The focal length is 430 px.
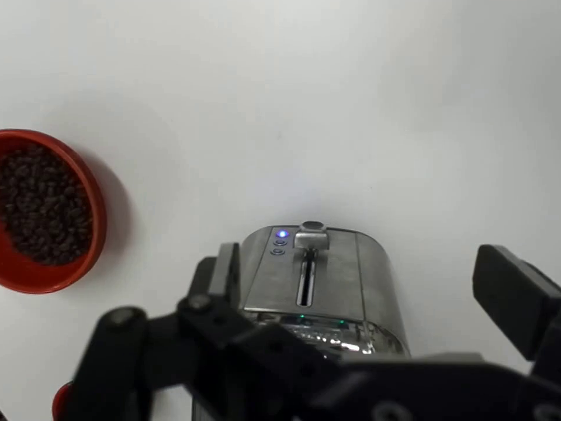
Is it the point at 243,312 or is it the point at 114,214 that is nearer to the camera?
the point at 243,312

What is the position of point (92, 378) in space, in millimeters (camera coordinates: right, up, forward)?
(-39, -34, 87)

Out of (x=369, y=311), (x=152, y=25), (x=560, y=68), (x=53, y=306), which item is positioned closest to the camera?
(x=369, y=311)

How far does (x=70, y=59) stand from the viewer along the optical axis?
1.469 ft

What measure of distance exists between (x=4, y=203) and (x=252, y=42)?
1.027 ft

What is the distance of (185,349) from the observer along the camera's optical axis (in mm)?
112

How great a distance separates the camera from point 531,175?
407 millimetres

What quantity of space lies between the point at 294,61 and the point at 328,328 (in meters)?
0.26

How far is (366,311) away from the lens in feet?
0.94

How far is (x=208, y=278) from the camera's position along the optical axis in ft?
0.44

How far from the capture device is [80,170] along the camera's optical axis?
39.7cm

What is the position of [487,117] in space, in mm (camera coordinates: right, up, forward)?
(191, 86, 401)

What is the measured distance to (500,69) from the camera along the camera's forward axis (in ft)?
1.28

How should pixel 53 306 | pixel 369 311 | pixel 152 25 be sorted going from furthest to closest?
1. pixel 53 306
2. pixel 152 25
3. pixel 369 311

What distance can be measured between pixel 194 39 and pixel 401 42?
0.652 feet

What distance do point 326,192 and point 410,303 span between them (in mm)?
149

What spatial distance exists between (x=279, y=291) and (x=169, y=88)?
0.821 ft

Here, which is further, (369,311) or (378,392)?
(369,311)

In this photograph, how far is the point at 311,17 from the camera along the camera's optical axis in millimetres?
404

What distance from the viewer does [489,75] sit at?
39.2 cm

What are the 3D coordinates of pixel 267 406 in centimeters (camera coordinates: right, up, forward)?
(-0.3, -4.5, 9.9)

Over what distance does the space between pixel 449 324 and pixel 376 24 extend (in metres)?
0.31

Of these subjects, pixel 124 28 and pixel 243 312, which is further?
pixel 124 28
